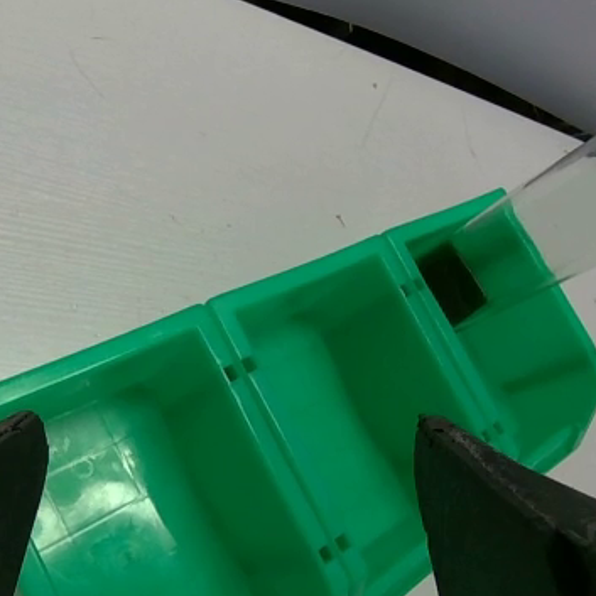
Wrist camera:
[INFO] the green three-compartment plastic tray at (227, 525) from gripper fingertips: 20.0 centimetres
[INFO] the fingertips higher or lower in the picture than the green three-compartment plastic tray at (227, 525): higher
